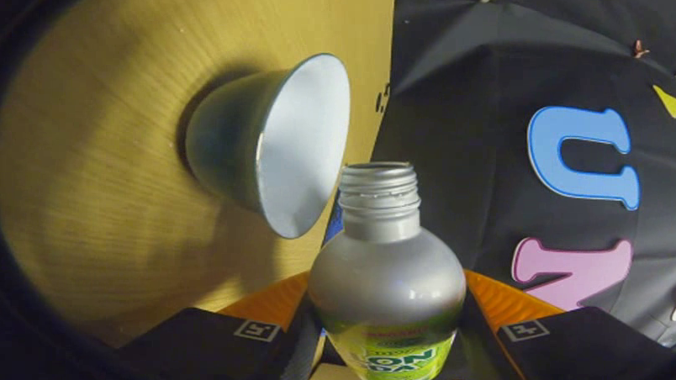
> How far is the point at (579,282) from where the picture was taken?
[a] 322.2 centimetres
[b] 152.3 centimetres
[c] 34.0 centimetres
[d] 72.0 centimetres
[c] 34.0 centimetres
> How much farther off is the point at (499,29) than the point at (208,321)?
[a] 47.8 centimetres
[b] 33.2 centimetres
[c] 23.1 centimetres
[b] 33.2 centimetres
> How far away does the point at (546,144) sit from the point where this was shot?
[a] 29.3 centimetres
[b] 42.1 centimetres
[b] 42.1 centimetres
> I'm trying to tell which is farther from the camera, the point at (419,289) or the point at (582,66).
[a] the point at (582,66)
[b] the point at (419,289)
[a] the point at (582,66)
> What's the distance to the point at (530,85) from the camera position?
[a] 19.9 centimetres
[b] 41.6 centimetres
[b] 41.6 centimetres
